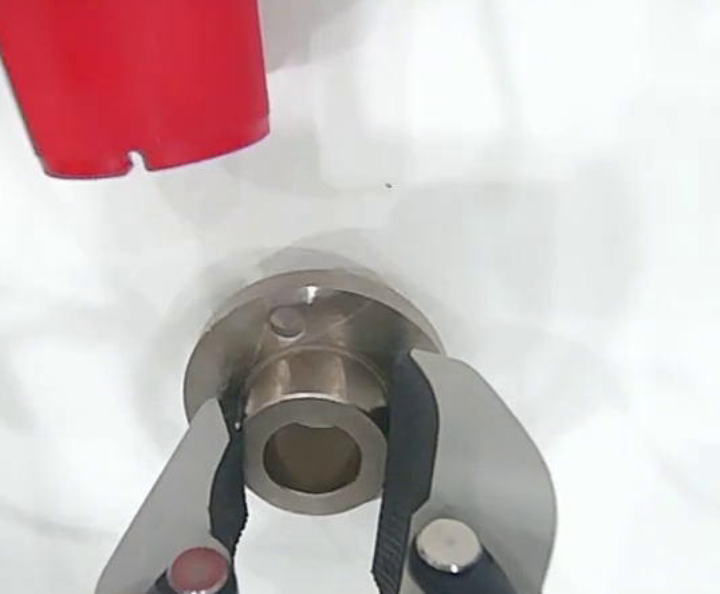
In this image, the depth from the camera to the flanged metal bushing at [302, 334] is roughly 0.13 m.
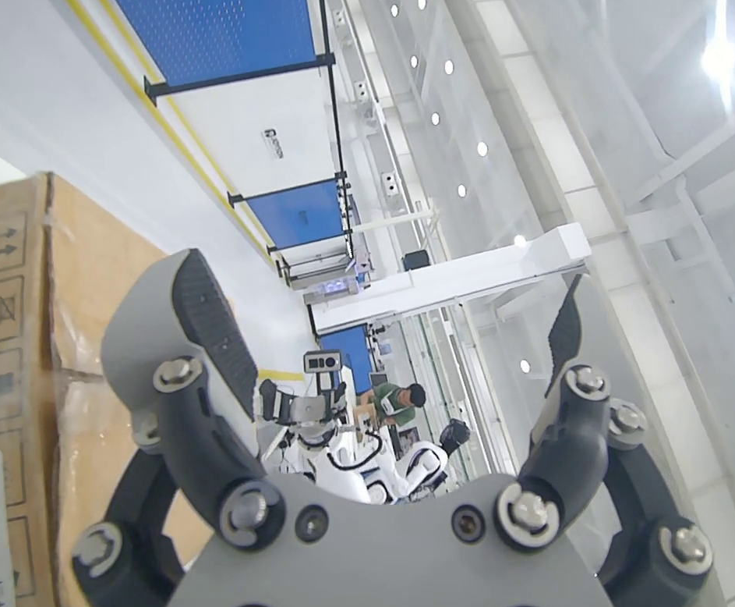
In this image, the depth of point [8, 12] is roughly 1.17 m.
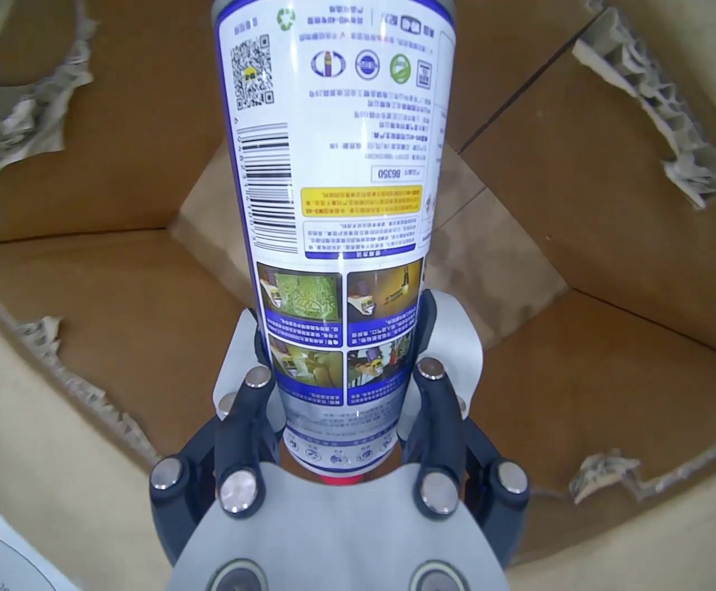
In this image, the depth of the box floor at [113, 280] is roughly 0.17 m.
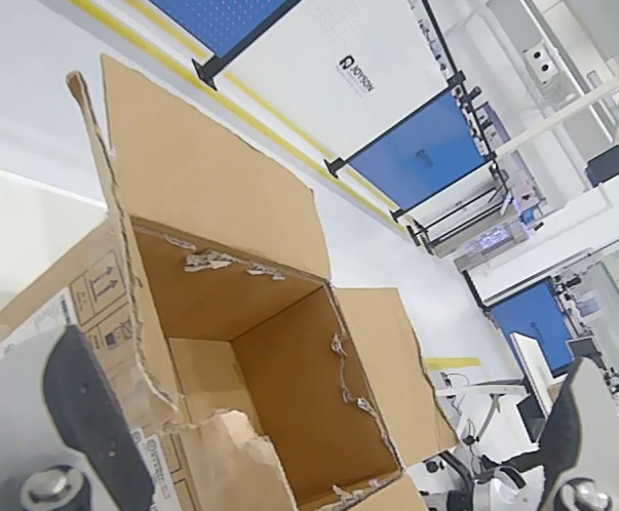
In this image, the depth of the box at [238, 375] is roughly 0.61 m.
